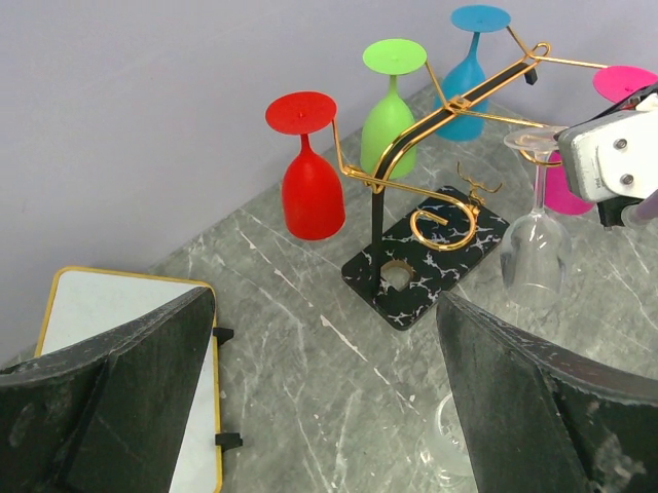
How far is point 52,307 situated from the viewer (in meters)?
0.494

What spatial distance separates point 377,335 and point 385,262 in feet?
0.382

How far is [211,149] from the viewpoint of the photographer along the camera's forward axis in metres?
0.634

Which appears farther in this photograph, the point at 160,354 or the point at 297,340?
the point at 297,340

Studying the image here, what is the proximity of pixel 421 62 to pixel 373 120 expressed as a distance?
0.322 feet

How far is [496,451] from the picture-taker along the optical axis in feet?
0.321

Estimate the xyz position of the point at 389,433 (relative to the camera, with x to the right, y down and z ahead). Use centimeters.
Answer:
(7.8, 23.5, 50.8)

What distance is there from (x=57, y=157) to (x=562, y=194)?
63.8cm

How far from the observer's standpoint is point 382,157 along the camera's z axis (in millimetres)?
411

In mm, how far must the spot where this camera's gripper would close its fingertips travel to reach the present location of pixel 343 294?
484

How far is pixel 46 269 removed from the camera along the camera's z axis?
22.36 inches

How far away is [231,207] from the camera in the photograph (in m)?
0.742

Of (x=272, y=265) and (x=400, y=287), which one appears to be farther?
(x=272, y=265)

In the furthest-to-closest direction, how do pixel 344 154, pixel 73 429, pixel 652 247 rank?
pixel 344 154 → pixel 652 247 → pixel 73 429

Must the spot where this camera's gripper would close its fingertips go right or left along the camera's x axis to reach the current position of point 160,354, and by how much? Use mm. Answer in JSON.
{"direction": "left", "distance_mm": 44}

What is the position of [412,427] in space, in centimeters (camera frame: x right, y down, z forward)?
(10.8, 22.8, 51.0)

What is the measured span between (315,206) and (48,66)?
326 mm

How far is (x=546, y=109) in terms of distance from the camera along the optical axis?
830 mm

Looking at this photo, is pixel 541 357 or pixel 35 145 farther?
pixel 35 145

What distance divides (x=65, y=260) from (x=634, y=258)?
2.825 feet

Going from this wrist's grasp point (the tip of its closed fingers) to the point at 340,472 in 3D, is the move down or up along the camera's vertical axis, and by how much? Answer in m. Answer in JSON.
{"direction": "down", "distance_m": 0.255}

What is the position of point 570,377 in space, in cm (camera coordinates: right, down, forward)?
(4.5, 2.4, 7.5)

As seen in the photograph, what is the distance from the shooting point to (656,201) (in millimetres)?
200

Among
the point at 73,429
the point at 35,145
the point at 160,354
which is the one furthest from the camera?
the point at 35,145

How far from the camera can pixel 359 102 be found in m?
0.803

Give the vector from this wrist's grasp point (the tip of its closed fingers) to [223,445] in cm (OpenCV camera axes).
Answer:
(-12.9, 22.1, 33.8)

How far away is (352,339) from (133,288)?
319mm
